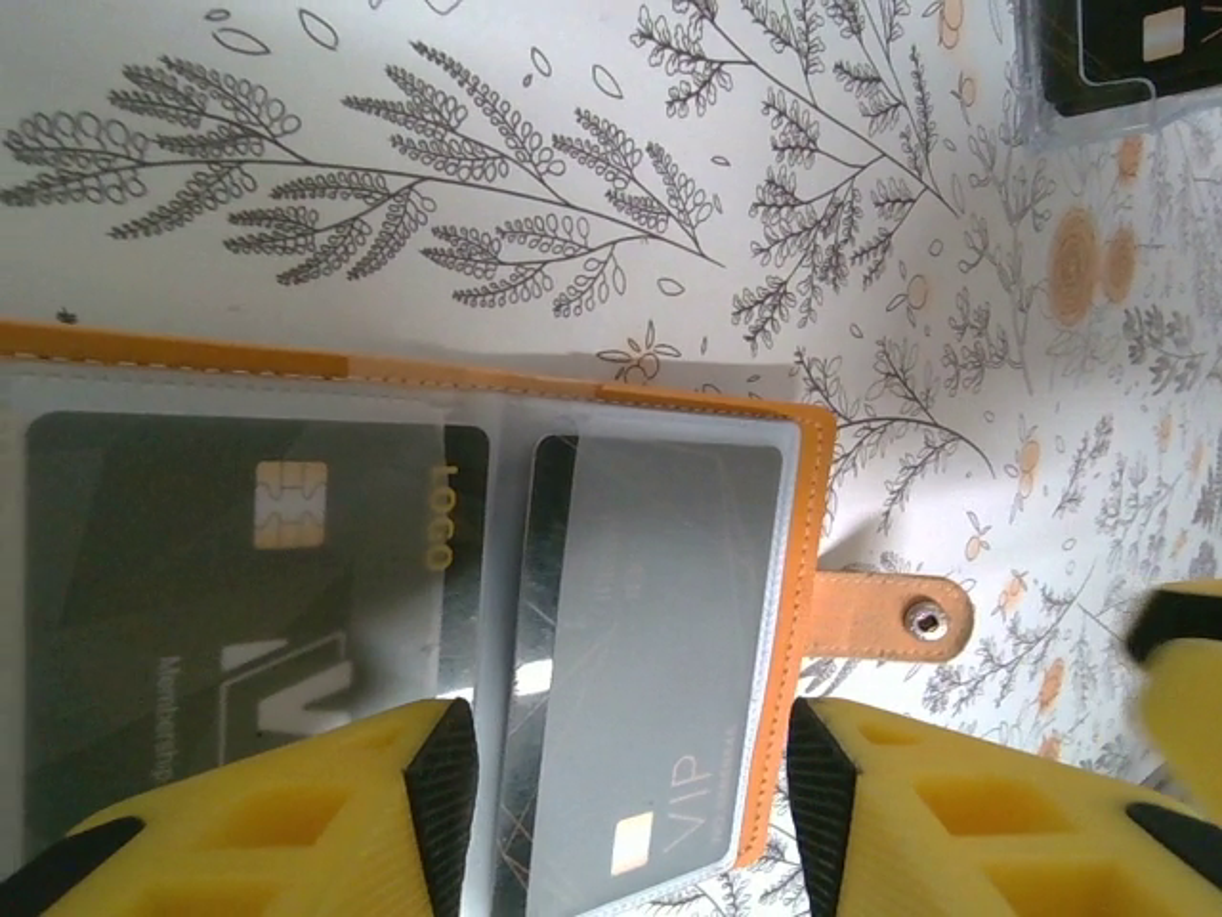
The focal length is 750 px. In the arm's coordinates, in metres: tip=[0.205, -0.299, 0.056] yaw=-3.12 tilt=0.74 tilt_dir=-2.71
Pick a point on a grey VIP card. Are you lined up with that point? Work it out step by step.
Grey VIP card: at (648, 633)
Going straight down, the gripper lands at: (510, 657)
Gap right in the picture ≈ 0.027 m
Gap up in the picture ≈ -0.004 m
Picture right, in the arm's axes = (cos(yaw), sin(yaw)) = (cos(-3.12), sin(-3.12)) = (-1.000, -0.022)
Picture up, in the arm's axes = (-sin(yaw), cos(yaw)) = (0.022, -1.000)
Move = gap right × picture right + gap up × picture up = 0.027 × (-1.000, -0.022) + (-0.004) × (0.022, -1.000) = (-0.027, 0.003) m
Target = tip + move = (0.205, -0.299) + (-0.027, 0.003) = (0.178, -0.296) m
Distance to move = √((-0.027)² + 0.003²) = 0.027 m
Lined up (within 0.02 m)? 0.027 ≥ 0.02, so no
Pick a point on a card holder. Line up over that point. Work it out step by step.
Card holder: at (814, 553)
Going straight down, the gripper lands at: (510, 657)
Gap right in the picture ≈ 0.073 m
Gap up in the picture ≈ 0.001 m
Picture right, in the arm's axes = (cos(yaw), sin(yaw)) = (cos(-3.12), sin(-3.12)) = (-1.000, -0.022)
Picture up, in the arm's axes = (-sin(yaw), cos(yaw)) = (0.022, -1.000)
Move = gap right × picture right + gap up × picture up = 0.073 × (-1.000, -0.022) + 0.001 × (0.022, -1.000) = (-0.073, -0.003) m
Target = tip + move = (0.205, -0.299) + (-0.073, -0.003) = (0.132, -0.302) m
Distance to move = √((-0.073)² + (-0.003)²) = 0.073 m
Lined up already (within 0.02 m)? 0.073 ≥ 0.02, so no
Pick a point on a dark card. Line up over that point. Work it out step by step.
Dark card: at (210, 574)
Going straight down, the gripper lands at: (510, 657)
Gap right in the picture ≈ -0.041 m
Gap up in the picture ≈ 0.022 m
Picture right, in the arm's axes = (cos(yaw), sin(yaw)) = (cos(-3.12), sin(-3.12)) = (-1.000, -0.022)
Picture up, in the arm's axes = (-sin(yaw), cos(yaw)) = (0.022, -1.000)
Move = gap right × picture right + gap up × picture up = -0.041 × (-1.000, -0.022) + 0.022 × (0.022, -1.000) = (0.041, -0.021) m
Target = tip + move = (0.205, -0.299) + (0.041, -0.021) = (0.246, -0.320) m
Distance to move = √(0.041² + (-0.021)²) = 0.046 m
Lined up already (within 0.02 m)? 0.046 ≥ 0.02, so no
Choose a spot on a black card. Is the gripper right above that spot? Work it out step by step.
Black card: at (1127, 50)
Going straight down, the gripper lands at: (510, 657)
Gap right in the picture ≈ 0.186 m
Gap up in the picture ≈ 0.120 m
Picture right, in the arm's axes = (cos(yaw), sin(yaw)) = (cos(-3.12), sin(-3.12)) = (-1.000, -0.022)
Picture up, in the arm's axes = (-sin(yaw), cos(yaw)) = (0.022, -1.000)
Move = gap right × picture right + gap up × picture up = 0.186 × (-1.000, -0.022) + 0.120 × (0.022, -1.000) = (-0.183, -0.124) m
Target = tip + move = (0.205, -0.299) + (-0.183, -0.124) = (0.022, -0.423) m
Distance to move = √((-0.183)² + (-0.124)²) = 0.221 m
Lined up (within 0.02 m)? 0.221 ≥ 0.02, so no
